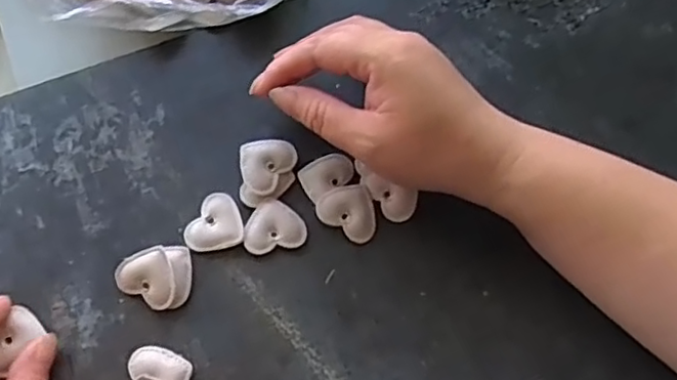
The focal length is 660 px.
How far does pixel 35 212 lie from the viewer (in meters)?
0.362

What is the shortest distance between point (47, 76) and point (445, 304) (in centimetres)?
27.3

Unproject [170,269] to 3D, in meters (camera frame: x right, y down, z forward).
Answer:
(-0.088, 0.041, 0.343)

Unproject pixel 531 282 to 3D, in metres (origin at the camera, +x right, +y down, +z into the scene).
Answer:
(0.102, 0.049, 0.362)

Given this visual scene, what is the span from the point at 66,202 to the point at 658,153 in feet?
1.126

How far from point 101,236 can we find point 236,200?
7.6 cm

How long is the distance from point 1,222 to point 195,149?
0.113 m

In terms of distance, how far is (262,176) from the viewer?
1.202ft

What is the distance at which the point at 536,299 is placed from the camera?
1.183 feet

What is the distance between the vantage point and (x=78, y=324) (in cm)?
34.3

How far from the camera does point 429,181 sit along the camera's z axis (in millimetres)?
331

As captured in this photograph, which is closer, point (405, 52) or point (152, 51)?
point (405, 52)

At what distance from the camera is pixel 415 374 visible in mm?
345

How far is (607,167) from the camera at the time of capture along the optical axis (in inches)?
12.76

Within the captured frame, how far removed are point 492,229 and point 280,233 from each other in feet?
0.383

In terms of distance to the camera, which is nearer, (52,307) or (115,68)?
(52,307)

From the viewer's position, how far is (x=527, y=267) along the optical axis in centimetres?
36.3

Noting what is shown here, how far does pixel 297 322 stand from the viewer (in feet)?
1.153

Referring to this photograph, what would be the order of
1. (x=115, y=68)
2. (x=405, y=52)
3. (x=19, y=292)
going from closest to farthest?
(x=405, y=52) < (x=19, y=292) < (x=115, y=68)

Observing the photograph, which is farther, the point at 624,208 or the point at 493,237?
the point at 493,237

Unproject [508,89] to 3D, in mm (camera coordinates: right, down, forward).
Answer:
(104, -62, 404)

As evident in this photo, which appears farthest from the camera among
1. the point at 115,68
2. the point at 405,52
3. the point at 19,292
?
the point at 115,68

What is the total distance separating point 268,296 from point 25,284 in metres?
0.130
